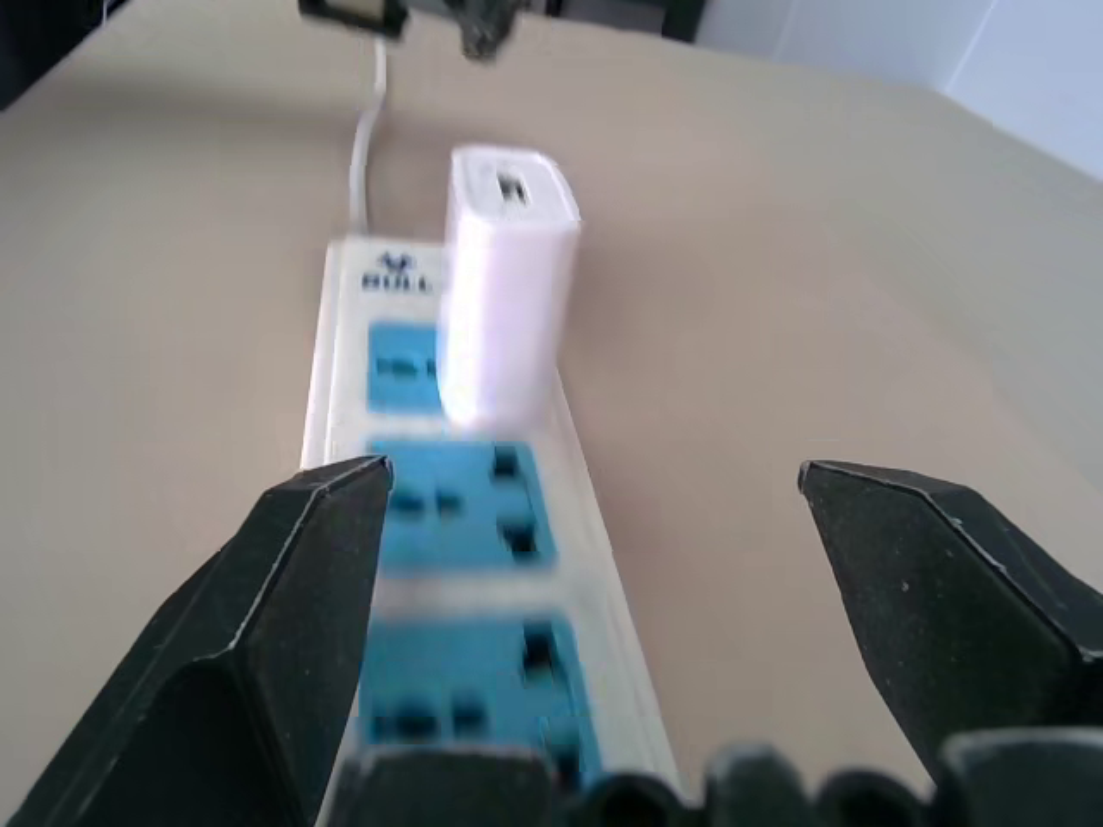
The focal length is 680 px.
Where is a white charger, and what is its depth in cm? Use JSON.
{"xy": [514, 224], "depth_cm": 13.5}
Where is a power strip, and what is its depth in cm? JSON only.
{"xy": [469, 584], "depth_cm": 13.2}
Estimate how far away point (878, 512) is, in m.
0.08
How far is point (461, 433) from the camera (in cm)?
16.3
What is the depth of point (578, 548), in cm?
14.7
